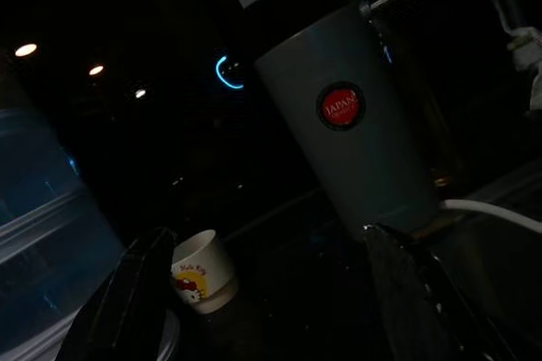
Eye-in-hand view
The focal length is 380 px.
Let me know whether the small white cup at pixel (x=201, y=270) exceeds 5 inches in width. Answer: no
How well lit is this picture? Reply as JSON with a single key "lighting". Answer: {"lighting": "very dark"}
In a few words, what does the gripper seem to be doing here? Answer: Reaching for a small cup
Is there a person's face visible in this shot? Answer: No, there is no person's face in view.
